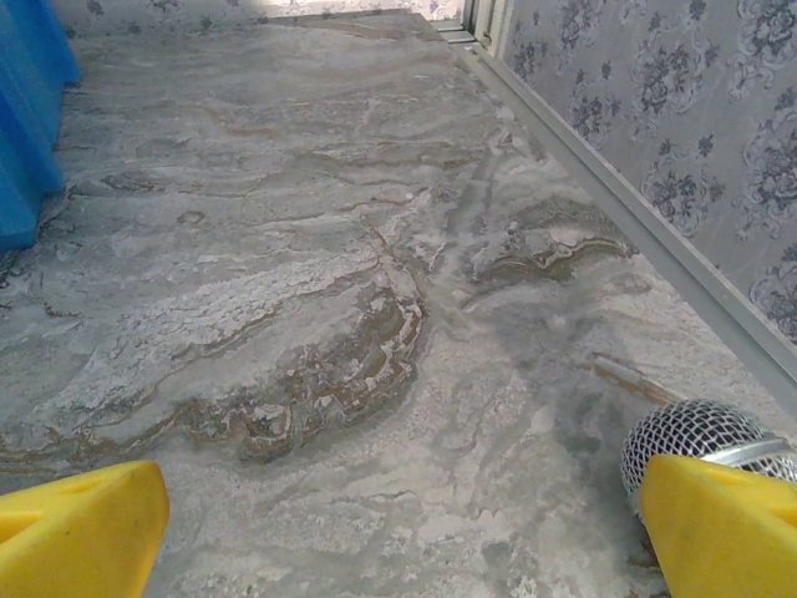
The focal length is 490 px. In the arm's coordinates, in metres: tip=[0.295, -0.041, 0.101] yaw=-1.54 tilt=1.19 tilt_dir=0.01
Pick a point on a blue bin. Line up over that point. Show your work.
Blue bin: pixel (37, 61)
Going straight down, the gripper lands at: (398, 590)
Gap right in the image ≈ -0.225 m
Gap up in the image ≈ 0.282 m
Image right, in the arm's axes = (cos(yaw), sin(yaw)) = (cos(-1.54), sin(-1.54)) = (0.031, -1.000)
Image up, in the arm's axes = (-sin(yaw), cos(yaw)) = (1.000, 0.031)
Move = gap right * image right + gap up * image up = -0.225 * (0.031, -1.000) + 0.282 * (1.000, 0.031) = (0.275, 0.234) m
New position = tip + move = (0.295, -0.041) + (0.275, 0.234) = (0.570, 0.193) m
Distance to move = sqrt(0.275^2 + 0.234^2) = 0.361 m
Already lined up (within 0.02 m)? 0.361 >= 0.02, so no
